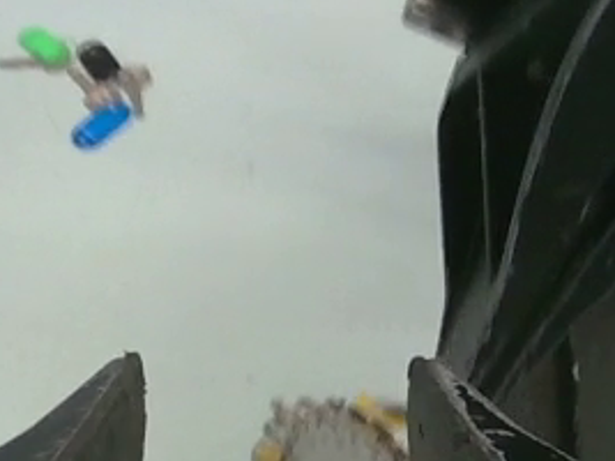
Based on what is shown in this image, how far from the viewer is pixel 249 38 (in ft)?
2.283

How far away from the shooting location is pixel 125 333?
0.511 metres

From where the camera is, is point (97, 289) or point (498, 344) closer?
point (498, 344)

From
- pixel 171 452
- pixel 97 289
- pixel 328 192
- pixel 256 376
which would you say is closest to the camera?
pixel 171 452

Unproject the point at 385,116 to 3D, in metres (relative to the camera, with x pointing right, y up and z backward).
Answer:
(0.055, 0.080, -0.640)

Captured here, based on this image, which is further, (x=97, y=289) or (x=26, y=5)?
(x=26, y=5)

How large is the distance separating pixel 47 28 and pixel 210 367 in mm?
338

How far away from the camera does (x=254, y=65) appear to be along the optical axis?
67.3 centimetres

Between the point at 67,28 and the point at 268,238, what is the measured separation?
26.3cm

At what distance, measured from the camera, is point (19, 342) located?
19.85 inches

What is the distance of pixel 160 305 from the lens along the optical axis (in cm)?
52.5

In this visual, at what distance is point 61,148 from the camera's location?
1.996 feet

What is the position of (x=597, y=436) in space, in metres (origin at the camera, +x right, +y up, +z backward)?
(0.153, -0.109, -0.474)

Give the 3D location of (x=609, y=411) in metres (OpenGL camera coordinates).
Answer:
(0.163, -0.098, -0.485)

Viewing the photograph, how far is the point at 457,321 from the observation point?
206 mm

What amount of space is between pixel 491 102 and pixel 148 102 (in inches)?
18.65

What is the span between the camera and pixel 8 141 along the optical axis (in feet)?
2.008

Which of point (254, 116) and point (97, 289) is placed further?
point (254, 116)

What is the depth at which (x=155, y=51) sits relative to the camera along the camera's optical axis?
679 millimetres

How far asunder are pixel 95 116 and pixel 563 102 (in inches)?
19.82

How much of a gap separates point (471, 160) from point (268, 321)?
314mm

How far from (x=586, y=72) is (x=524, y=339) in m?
0.059

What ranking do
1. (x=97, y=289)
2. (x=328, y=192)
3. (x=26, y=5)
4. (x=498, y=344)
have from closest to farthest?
1. (x=498, y=344)
2. (x=97, y=289)
3. (x=328, y=192)
4. (x=26, y=5)
